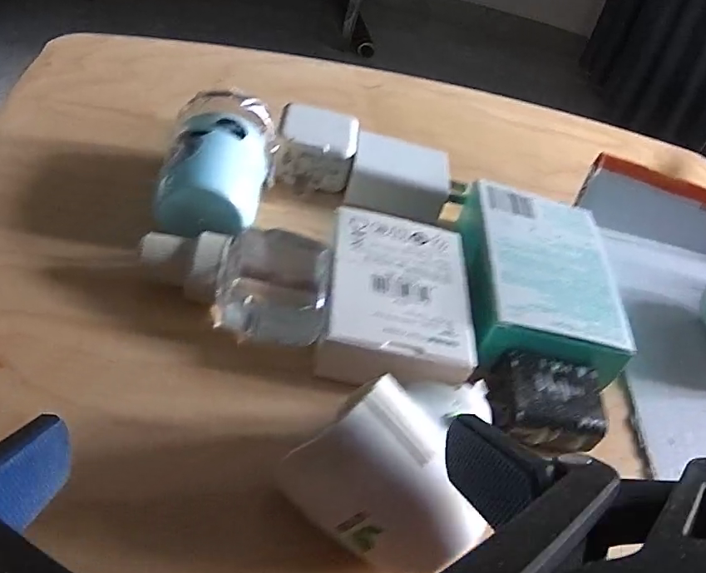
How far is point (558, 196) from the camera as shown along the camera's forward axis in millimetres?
343

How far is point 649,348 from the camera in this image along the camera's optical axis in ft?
0.88

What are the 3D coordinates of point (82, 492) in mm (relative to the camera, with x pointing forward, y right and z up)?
(160, -76, -59)

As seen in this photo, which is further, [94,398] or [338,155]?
[338,155]

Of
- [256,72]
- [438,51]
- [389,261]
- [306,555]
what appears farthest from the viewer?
[438,51]

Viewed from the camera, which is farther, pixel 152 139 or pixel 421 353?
pixel 152 139

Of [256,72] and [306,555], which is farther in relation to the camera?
[256,72]

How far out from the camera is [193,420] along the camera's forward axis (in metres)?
0.19

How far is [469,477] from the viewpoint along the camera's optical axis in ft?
0.41

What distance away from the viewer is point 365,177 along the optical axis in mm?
279

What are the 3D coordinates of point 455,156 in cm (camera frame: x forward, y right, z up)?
(34.5, 5.8, 7.2)

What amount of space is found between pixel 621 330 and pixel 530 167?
15.9cm

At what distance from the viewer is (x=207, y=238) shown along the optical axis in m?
0.21

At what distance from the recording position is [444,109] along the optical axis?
383mm

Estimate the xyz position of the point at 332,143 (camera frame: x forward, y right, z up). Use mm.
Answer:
(279, -9, 65)

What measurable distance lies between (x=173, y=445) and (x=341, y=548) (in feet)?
0.19

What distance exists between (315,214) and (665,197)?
189mm

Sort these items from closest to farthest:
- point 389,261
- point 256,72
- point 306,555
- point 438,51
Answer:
1. point 306,555
2. point 389,261
3. point 256,72
4. point 438,51

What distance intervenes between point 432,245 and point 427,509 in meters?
0.11

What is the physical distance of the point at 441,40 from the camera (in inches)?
51.91

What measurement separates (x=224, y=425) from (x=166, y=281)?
61mm

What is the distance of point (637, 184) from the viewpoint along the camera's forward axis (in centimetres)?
30.1

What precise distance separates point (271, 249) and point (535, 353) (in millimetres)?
101
